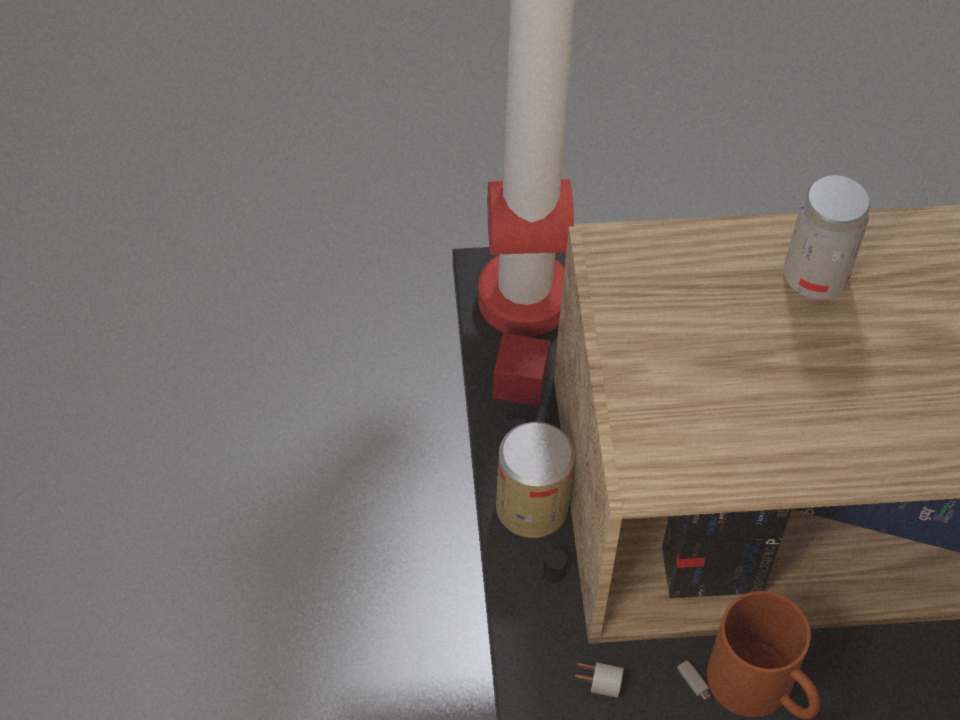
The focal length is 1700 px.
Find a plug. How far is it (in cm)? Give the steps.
Position in the image: (694, 679)
Edges: (682, 664), (707, 697)
Size in the image = sqrt((707 - 682)^2 + (697 - 664)^2) = 41 px
Real size ≈ 3.9 cm
Distance from the camera = focal length * real size / size in the image = 1700 * 3.9 / 41 = 161.7 cm
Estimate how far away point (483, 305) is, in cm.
186.3
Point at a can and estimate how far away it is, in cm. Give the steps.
Position in the image: (534, 479)
Edges: (498, 477), (571, 482)
Size in the image = sqrt((571 - 498)^2 + (482 - 477)^2) = 73 px
Real size ≈ 7.1 cm
Distance from the camera = focal length * real size / size in the image = 1700 * 7.1 / 73 = 165.3 cm
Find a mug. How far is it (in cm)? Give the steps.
Position in the image: (766, 645)
Edges: (711, 655), (805, 655)
Size in the image = 805 - 711 = 94 px
Real size ≈ 8.9 cm
Distance from the camera = focal length * real size / size in the image = 1700 * 8.9 / 94 = 161.0 cm
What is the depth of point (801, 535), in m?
1.719
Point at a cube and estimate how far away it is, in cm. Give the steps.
Position in the image: (521, 369)
Edges: (515, 401), (526, 337)
Size in the image = sqrt((526 - 515)^2 + (401 - 337)^2) = 65 px
Real size ≈ 6.9 cm
Distance from the camera = focal length * real size / size in the image = 1700 * 6.9 / 65 = 180.5 cm
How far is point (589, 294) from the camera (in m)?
1.584
